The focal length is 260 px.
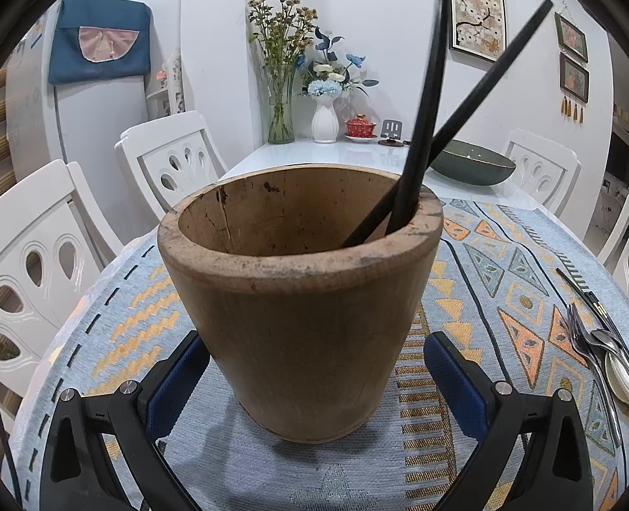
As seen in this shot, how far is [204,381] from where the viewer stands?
0.466ft

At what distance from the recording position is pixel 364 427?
0.386ft

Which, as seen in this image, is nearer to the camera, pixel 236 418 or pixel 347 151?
pixel 236 418

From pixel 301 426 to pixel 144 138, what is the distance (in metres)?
0.55

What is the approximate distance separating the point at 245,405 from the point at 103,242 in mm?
387

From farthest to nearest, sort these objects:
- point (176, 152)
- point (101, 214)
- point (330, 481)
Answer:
1. point (176, 152)
2. point (101, 214)
3. point (330, 481)

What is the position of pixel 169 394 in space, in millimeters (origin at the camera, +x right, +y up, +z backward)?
(-51, -48, -69)

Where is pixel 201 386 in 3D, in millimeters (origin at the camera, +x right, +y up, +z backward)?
(-73, -84, -138)

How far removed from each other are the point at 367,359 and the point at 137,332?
0.21m

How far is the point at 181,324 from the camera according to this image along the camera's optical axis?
0.635ft

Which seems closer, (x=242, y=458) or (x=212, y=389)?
(x=242, y=458)

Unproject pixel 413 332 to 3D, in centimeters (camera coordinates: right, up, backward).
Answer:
(7.2, -5.6, -17.2)

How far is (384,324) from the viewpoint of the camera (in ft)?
0.22

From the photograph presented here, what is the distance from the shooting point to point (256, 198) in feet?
0.40

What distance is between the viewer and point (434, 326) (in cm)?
17.5

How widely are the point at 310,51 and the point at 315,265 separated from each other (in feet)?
3.16

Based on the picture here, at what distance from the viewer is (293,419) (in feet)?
0.30

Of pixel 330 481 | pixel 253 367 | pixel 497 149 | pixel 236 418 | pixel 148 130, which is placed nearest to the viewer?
pixel 253 367

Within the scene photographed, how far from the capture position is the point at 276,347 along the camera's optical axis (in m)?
0.06

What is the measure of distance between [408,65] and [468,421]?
1.03m

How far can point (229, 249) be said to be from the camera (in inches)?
4.71

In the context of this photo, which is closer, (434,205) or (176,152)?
(434,205)

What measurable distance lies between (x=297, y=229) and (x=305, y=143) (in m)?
0.78
